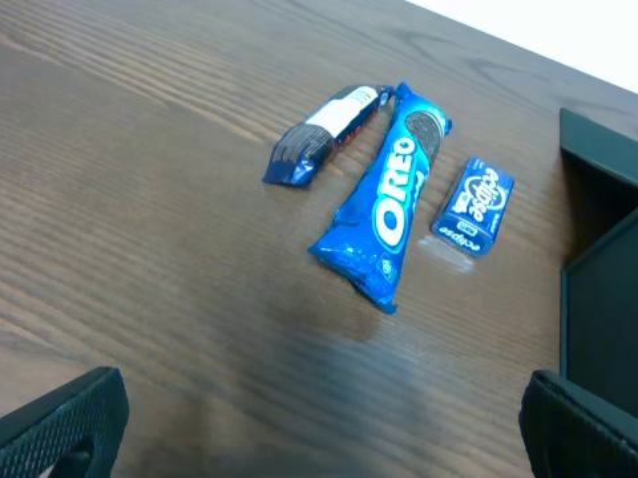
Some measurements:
[request] Does the camera see the spot at (493,80) from a shorter distance than the spot at (67,294)?
[reply] no
[request] I want to know how far the spot at (233,347) is from the camera.
[reply] About 21.7 cm from the camera.
[request] Compare the depth of the spot at (9,81) and the spot at (459,71). Which is farther?
[reply] The spot at (459,71), it's more distant.
[request] Out of the spot at (394,76) and the spot at (574,298), which is closer in?
[reply] The spot at (574,298), by the look of it.
